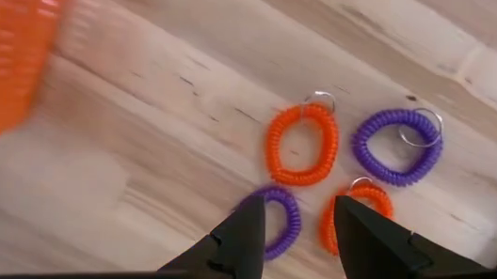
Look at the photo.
**To check whether a tray fits between them, you run a ruler from the orange-red spring keychain at (x=312, y=111) toward the purple spring keychain at (x=408, y=117). Which way in the picture does it point, left or right?
A: left B: right**
B

**Quick one: tapping the purple spring keychain at (x=408, y=117) to move it farther from the orange-red spring keychain at (x=312, y=111). left or right side, as seen in the image?
A: left B: right**
A

**With x increasing rightward, is the step dx from the image centre to the orange basket at (x=13, y=9) positive?
A: yes B: no**
B

